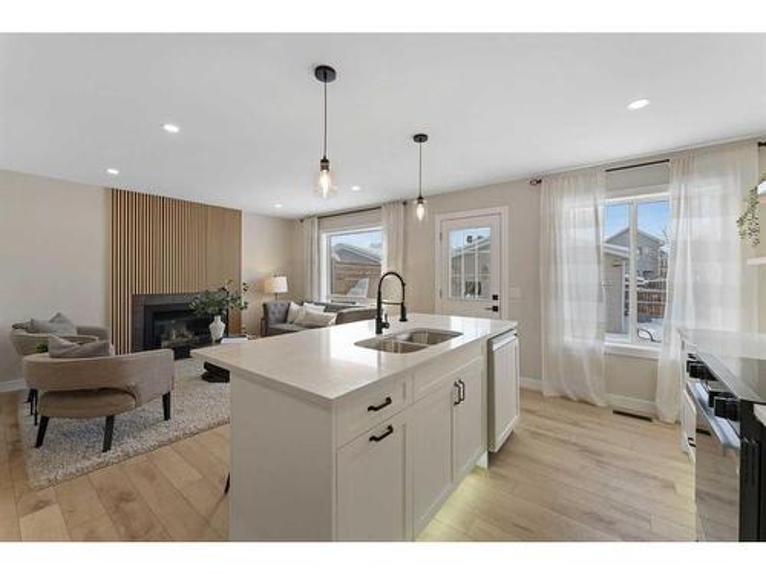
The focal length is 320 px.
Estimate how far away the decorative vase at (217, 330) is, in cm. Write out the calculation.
Edges: (216, 315), (219, 342)
True size: about 37.1 cm
Size in the image = sqrt((219 - 216)^2 + (342 - 315)^2) = 27 px
Depth = focal length * true size / size in the image = 320 * 37.1 / 27 = 439.7 cm
